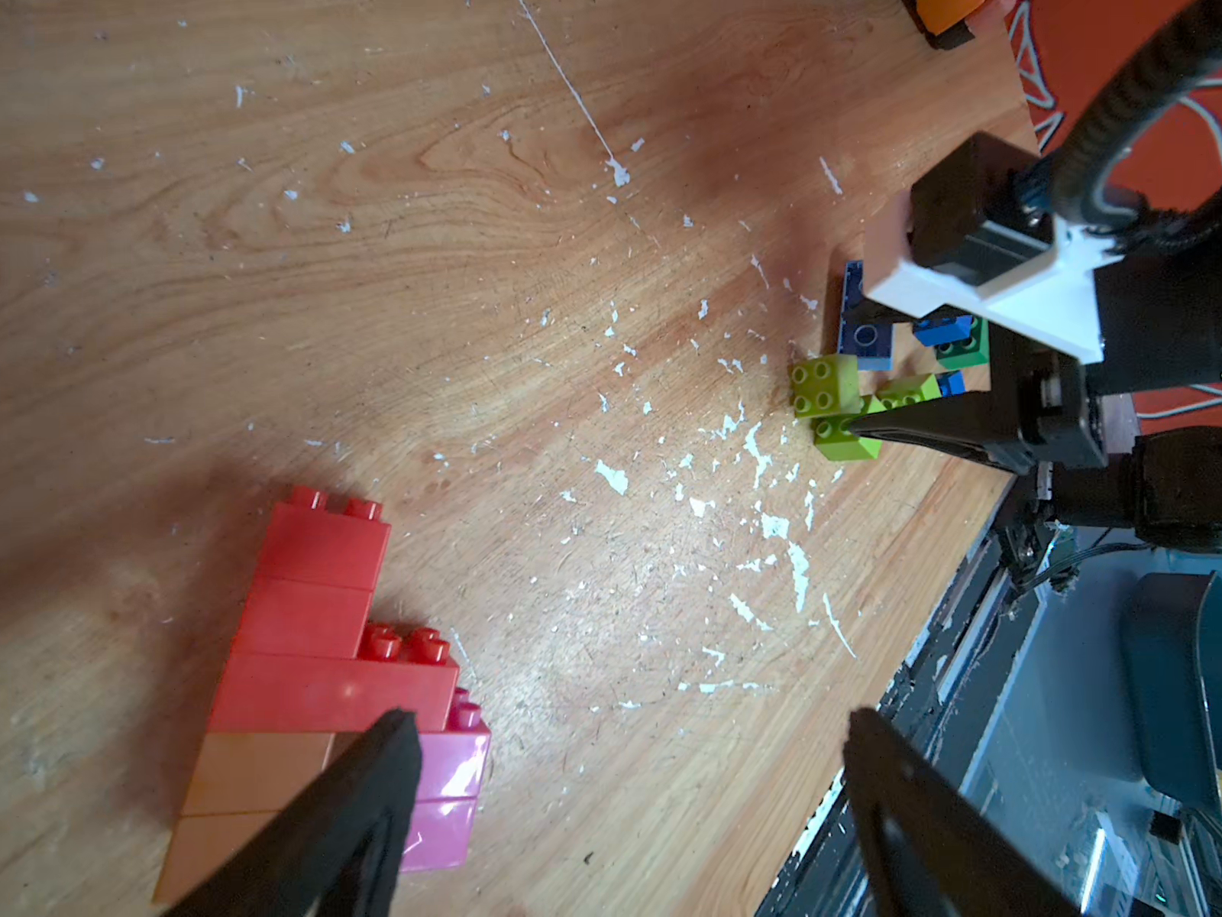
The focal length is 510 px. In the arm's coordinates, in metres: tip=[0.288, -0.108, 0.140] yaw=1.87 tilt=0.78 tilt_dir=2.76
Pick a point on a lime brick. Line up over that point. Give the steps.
Lime brick: pixel (827, 380)
Where the gripper would land: (460, 615)
Offset right in the picture ≈ 0.194 m
Offset up in the picture ≈ 0.106 m
Picture right, in the arm's axes = (cos(yaw), sin(yaw)) = (cos(1.87), sin(1.87)) = (-0.295, 0.956)
Picture up, in the arm's axes = (-sin(yaw), cos(yaw)) = (-0.956, -0.295)
Move = offset right · picture right + offset up · picture up = 0.194 · (-0.295, 0.956) + 0.106 · (-0.956, -0.295) = (-0.159, 0.154) m
New position = tip + move = (0.288, -0.108) + (-0.159, 0.154) = (0.129, 0.046) m
Length of the move = √((-0.159)² + 0.154²) = 0.221 m
Lined up to begin with (within 0.02 m)? 0.221 ≥ 0.02, so no
